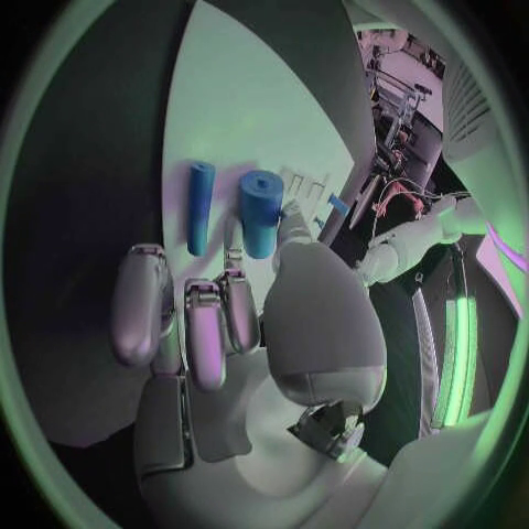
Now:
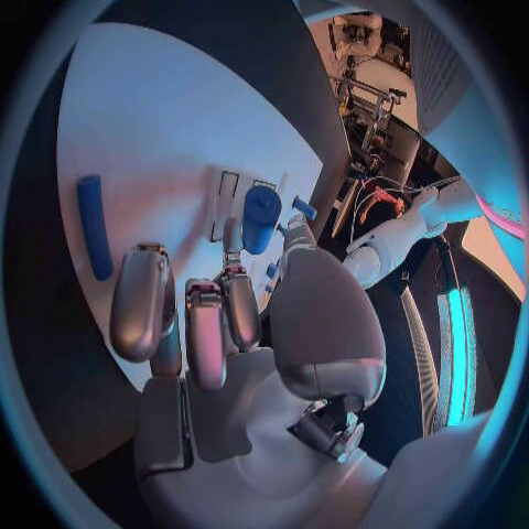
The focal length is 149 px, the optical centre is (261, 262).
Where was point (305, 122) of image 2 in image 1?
[347, 129]
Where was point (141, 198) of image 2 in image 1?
[231, 188]
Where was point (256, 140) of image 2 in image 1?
[313, 146]
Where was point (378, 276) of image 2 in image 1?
[395, 273]
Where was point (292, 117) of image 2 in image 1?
[339, 125]
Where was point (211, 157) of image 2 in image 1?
[283, 158]
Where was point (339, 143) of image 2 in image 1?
[369, 141]
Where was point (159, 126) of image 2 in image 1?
[254, 128]
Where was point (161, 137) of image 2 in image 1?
[254, 138]
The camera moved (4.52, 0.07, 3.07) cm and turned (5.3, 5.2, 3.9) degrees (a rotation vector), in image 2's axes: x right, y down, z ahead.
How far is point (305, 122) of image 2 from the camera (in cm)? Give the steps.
Match in image 1: (347, 129)
Lens distortion: too large to triangulate
Depth by eye ~ 17.8 cm
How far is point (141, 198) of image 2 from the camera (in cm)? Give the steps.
Match in image 1: (231, 188)
Lens distortion: too large to triangulate
Depth by eye ~ 7.7 cm
